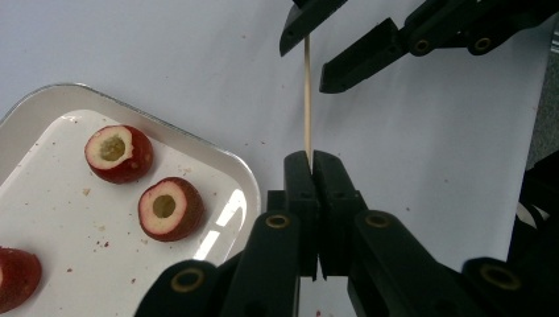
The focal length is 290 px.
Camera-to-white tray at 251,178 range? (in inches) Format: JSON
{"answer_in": 5.7}
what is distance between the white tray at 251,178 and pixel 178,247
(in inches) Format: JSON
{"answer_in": 2.1}
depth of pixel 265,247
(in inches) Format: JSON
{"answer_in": 2.4}
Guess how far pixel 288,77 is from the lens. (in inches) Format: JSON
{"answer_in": 7.2}
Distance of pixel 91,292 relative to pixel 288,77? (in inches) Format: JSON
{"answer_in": 6.3}
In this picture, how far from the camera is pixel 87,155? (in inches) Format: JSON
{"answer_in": 5.6}
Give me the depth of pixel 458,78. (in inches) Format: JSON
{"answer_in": 7.0}
